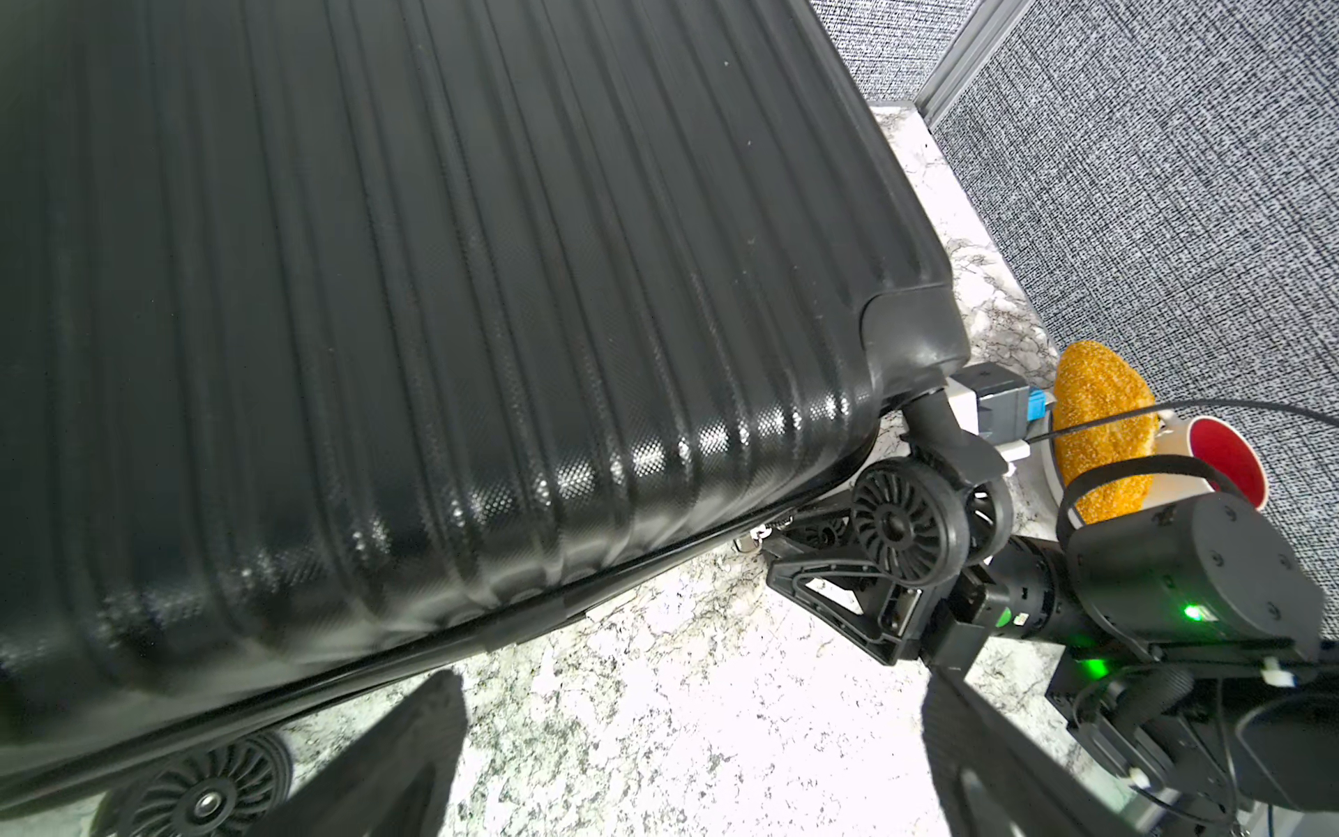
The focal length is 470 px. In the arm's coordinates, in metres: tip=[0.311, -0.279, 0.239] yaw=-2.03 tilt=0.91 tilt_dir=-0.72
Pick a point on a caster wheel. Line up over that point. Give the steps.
Caster wheel: at (216, 789)
Going straight down, the gripper lands at: (570, 650)
Offset right in the image: about -0.157 m
Offset up in the image: about -0.051 m
Image right, in the arm's axes = (cos(yaw), sin(yaw)) = (cos(-2.03), sin(-2.03)) = (-0.443, -0.896)
Image up, in the arm's axes = (-sin(yaw), cos(yaw)) = (0.896, -0.443)
Move = offset right * image right + offset up * image up = -0.157 * (-0.443, -0.896) + (-0.051) * (0.896, -0.443) = (0.024, 0.163) m
Goal = tip + move = (0.311, -0.279) + (0.024, 0.163) = (0.335, -0.116) m
Length of the move = sqrt(0.024^2 + 0.163^2) = 0.165 m
Lined up before the move (within 0.02 m)? 0.165 >= 0.02, so no
